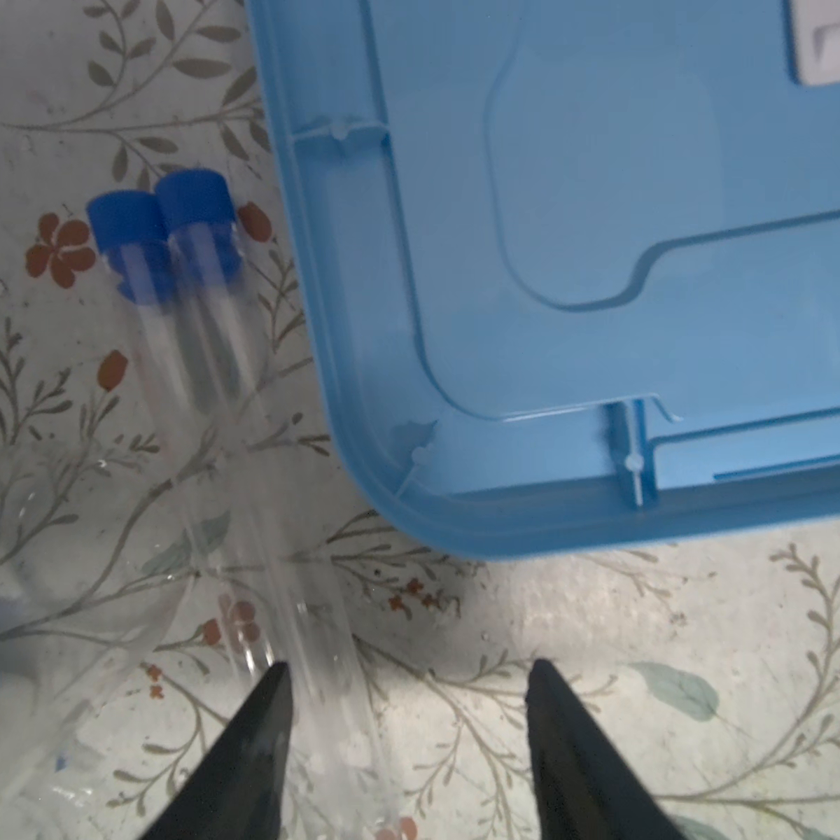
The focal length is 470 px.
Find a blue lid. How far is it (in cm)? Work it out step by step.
Location: (124, 214)
Endpoints: (91, 226), (159, 211)
Apparent span = √((159 − 91)² + (226 − 211)²) = 70 px
Physical span ≈ 1.5 cm
Distance from the camera = focal length × physical span ÷ apparent span = 470 × 1.5 ÷ 70 = 10.1 cm
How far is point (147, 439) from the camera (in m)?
0.12
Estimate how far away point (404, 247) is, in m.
0.11
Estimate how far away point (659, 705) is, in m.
0.12
